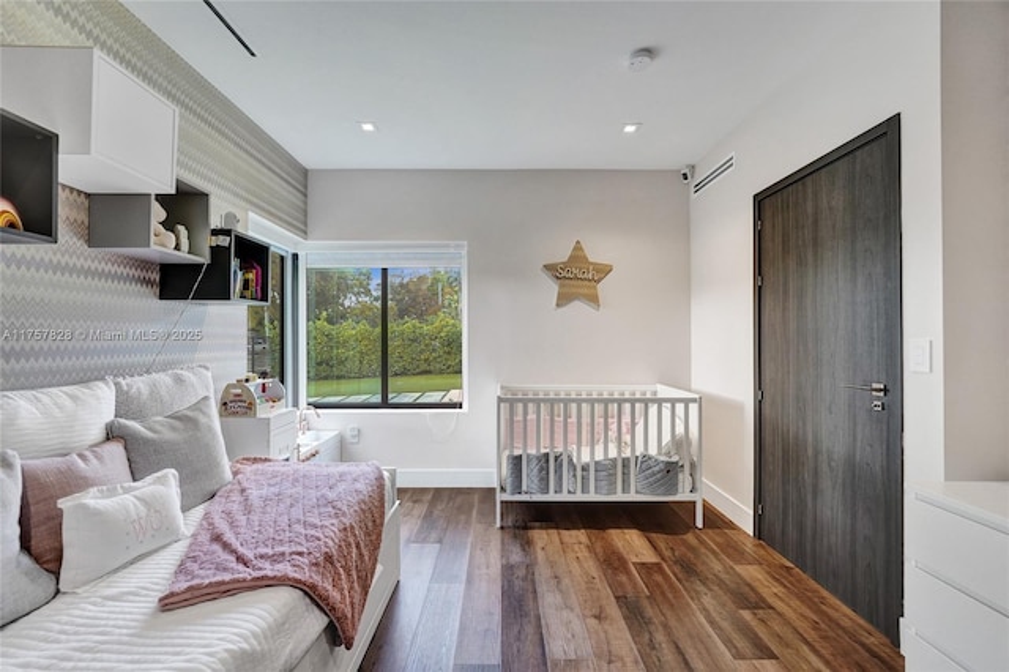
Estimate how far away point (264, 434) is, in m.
2.443
